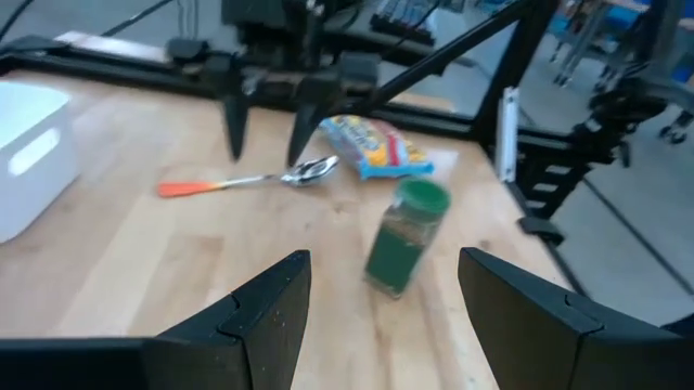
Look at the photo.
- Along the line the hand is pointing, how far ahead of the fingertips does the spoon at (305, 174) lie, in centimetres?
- about 30.6 cm
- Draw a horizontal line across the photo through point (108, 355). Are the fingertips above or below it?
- above
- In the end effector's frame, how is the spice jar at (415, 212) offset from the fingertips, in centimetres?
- right by 3.9 cm; down by 4.6 cm; forward by 15.1 cm
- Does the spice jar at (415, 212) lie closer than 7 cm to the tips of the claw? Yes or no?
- no
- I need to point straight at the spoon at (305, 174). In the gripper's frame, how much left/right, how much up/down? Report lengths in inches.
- left by 2.5 in; down by 2.4 in
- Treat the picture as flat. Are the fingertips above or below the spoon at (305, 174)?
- below
